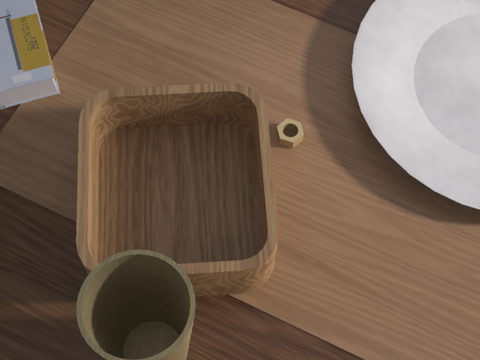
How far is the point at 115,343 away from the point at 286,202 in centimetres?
16.8

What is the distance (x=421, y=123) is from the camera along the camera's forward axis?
62.9cm

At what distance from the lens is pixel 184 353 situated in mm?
502

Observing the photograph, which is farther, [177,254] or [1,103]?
[1,103]

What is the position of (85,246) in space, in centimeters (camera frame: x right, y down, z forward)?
(-10.4, 4.5, 53.2)

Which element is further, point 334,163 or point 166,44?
point 166,44

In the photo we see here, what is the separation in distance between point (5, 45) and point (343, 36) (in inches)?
11.00

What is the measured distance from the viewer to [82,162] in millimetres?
559

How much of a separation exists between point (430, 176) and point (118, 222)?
0.24m

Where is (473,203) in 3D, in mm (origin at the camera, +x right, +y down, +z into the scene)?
(173, 18, 587)

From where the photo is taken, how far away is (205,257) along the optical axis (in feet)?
1.91

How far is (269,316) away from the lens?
567 millimetres

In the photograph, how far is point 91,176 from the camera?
0.57 metres

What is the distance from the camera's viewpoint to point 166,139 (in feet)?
2.05

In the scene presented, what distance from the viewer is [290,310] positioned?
568 millimetres

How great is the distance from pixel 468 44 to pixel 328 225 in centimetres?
20.6

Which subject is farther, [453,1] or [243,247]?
[453,1]
